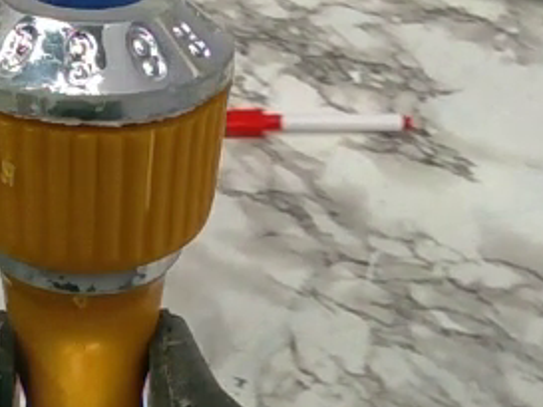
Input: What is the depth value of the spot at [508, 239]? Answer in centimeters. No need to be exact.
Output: Estimated at 47 centimeters.
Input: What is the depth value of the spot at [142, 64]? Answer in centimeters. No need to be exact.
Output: Estimated at 10 centimeters.
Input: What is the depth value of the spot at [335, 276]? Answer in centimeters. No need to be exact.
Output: Estimated at 47 centimeters.
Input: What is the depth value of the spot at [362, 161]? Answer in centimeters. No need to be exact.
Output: Estimated at 50 centimeters.
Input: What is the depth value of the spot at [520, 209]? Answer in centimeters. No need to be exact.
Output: Estimated at 48 centimeters.
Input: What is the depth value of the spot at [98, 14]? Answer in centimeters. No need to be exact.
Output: Estimated at 10 centimeters.
